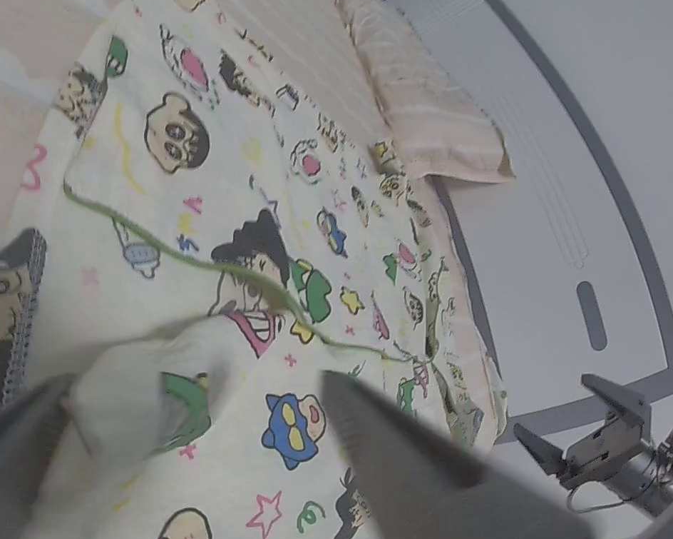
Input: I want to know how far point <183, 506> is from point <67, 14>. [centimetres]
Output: 22.2 cm
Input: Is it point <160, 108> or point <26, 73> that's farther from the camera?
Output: point <160, 108>
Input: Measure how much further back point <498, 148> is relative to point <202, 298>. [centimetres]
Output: 76.9 cm
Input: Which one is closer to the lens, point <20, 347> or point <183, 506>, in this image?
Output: point <20, 347>
